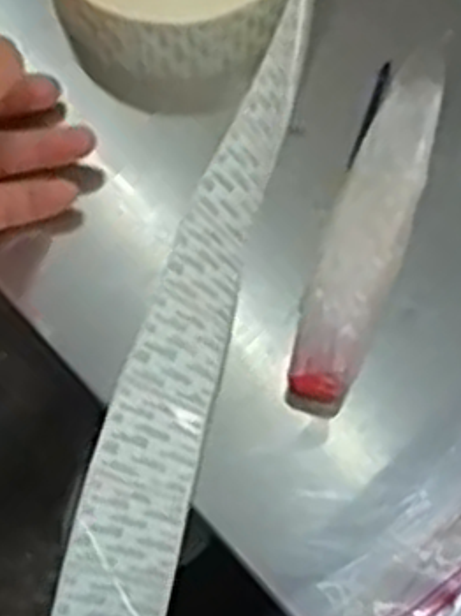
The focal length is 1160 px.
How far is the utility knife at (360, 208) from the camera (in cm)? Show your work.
Edge pixels: (430, 46), (308, 412)
True size across the view ≈ 15.9 cm
Size in the image = √((430 - 308)² + (412 - 46)²) = 386 px
Depth = focal length · true size / size in the image = 1160 · 15.9 / 386 = 47.8 cm
